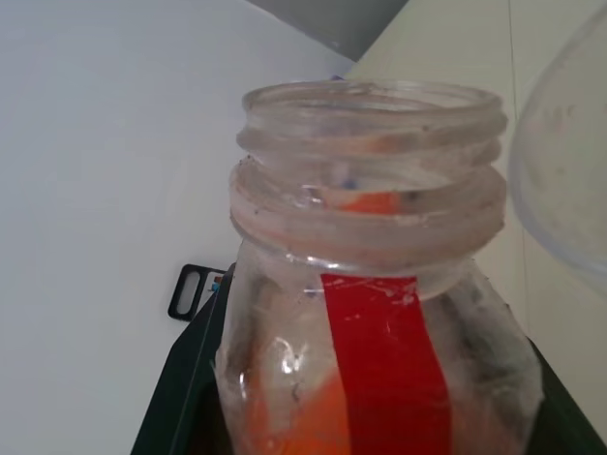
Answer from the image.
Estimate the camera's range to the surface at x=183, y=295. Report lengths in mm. around 535 millimeters
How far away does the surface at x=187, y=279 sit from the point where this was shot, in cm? around 54.4 centimeters
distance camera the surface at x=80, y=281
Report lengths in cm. around 50.4 centimeters
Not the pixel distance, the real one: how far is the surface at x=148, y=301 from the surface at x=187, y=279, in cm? around 5.9 centimeters
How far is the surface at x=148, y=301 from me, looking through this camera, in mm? around 524 millimeters
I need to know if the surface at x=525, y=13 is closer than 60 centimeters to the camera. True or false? true
